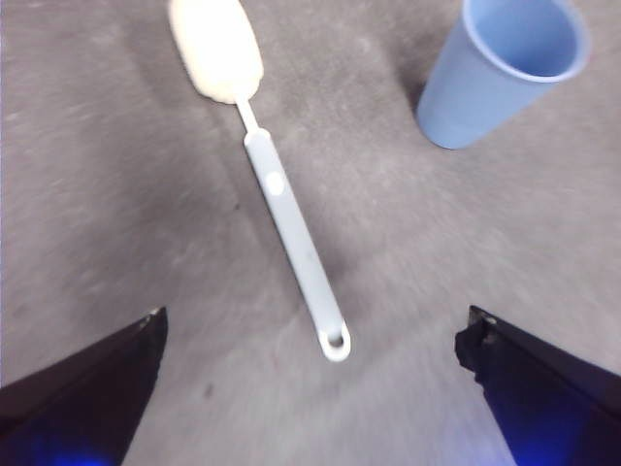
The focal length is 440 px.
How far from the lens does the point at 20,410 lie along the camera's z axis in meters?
0.064

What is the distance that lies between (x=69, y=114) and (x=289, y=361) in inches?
9.15

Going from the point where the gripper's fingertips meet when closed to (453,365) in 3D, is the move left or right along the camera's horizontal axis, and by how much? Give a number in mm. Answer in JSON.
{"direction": "right", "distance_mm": 28}

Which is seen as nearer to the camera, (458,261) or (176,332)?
(176,332)

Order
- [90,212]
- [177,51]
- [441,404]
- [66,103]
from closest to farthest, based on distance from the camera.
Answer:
1. [441,404]
2. [90,212]
3. [66,103]
4. [177,51]

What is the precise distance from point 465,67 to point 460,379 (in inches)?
9.48

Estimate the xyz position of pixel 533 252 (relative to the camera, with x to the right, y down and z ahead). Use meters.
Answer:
(0.169, 0.015, 0.347)

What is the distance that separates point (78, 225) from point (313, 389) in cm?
18.7

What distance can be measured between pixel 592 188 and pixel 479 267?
0.446ft

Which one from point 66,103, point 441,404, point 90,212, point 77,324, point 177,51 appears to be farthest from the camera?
point 177,51

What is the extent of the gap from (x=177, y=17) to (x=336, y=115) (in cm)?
13.4

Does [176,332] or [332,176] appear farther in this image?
[332,176]

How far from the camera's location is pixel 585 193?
0.375 m

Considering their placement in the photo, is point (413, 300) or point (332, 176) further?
point (332, 176)

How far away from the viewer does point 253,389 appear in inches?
10.92

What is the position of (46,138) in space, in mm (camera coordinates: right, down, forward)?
(-188, -66, 306)

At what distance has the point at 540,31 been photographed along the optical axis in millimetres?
292

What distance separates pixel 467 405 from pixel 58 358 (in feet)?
0.849

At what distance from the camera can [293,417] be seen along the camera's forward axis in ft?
0.907

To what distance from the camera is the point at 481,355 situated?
3.99 inches

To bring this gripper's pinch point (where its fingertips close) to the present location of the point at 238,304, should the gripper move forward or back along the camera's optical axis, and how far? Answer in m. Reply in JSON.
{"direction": "forward", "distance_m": 0.169}

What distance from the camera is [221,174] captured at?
32.0cm

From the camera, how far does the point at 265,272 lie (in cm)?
30.3

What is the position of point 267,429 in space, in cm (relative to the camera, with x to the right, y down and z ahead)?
(-3.1, 12.0, 27.2)

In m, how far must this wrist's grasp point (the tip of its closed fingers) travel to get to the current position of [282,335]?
0.174

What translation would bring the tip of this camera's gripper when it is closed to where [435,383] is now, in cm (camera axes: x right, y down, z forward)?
(2.5, 0.4, -2.4)

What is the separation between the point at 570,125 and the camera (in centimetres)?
39.7
